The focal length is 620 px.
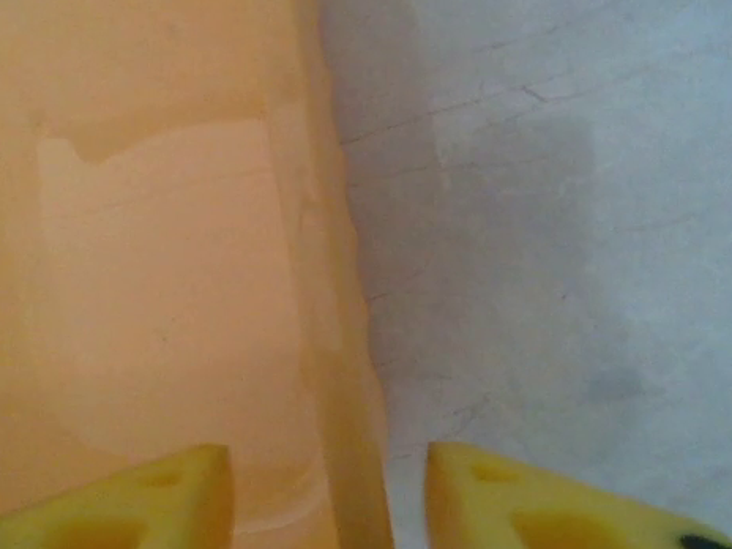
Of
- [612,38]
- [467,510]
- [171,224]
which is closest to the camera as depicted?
[467,510]

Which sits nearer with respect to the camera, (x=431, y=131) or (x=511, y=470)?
(x=511, y=470)

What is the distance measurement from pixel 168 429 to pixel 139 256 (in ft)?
0.14

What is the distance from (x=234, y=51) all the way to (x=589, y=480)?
117 mm

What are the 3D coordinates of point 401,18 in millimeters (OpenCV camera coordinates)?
(7, -52, 125)

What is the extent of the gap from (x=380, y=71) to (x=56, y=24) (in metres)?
0.08

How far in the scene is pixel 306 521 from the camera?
0.464 ft

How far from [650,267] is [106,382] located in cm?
12.4

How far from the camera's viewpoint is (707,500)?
128mm

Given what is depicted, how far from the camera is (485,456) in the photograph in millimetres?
86

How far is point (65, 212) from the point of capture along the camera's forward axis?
0.475 feet

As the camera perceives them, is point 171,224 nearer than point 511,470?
No

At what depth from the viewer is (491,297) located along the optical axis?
13.0 centimetres

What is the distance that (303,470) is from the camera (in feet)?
0.46

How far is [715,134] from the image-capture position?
4.61 inches

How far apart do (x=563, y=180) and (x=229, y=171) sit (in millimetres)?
70

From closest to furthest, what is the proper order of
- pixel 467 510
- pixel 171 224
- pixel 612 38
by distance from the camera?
pixel 467 510 < pixel 612 38 < pixel 171 224

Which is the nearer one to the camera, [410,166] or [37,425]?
[410,166]

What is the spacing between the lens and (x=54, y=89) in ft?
0.46

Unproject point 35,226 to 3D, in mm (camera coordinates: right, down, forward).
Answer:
(-82, -12, 147)

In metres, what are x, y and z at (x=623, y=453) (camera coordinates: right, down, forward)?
(0.051, 0.036, 0.130)

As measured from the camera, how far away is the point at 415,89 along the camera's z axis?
0.415 feet

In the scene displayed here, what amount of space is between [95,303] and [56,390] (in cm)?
2.6
